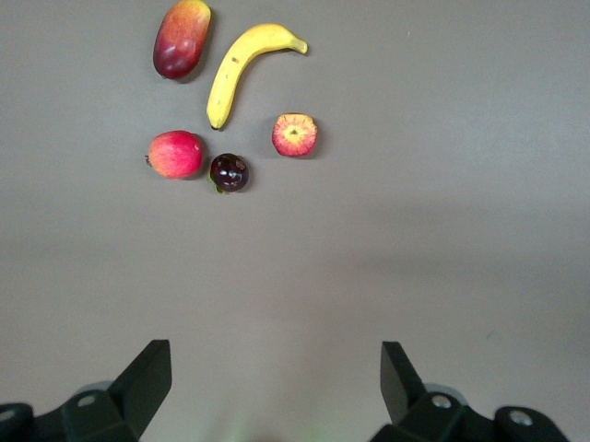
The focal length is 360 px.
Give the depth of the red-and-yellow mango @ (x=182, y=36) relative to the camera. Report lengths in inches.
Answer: around 20.1in
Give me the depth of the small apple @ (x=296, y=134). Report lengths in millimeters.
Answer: around 521mm
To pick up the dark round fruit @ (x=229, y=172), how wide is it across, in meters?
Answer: around 0.059m
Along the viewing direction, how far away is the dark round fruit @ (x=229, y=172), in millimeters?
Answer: around 545mm
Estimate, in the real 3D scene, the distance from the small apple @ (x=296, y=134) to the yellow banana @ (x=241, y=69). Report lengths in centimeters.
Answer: around 13.6cm
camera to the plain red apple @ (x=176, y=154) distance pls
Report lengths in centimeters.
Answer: around 52.7cm
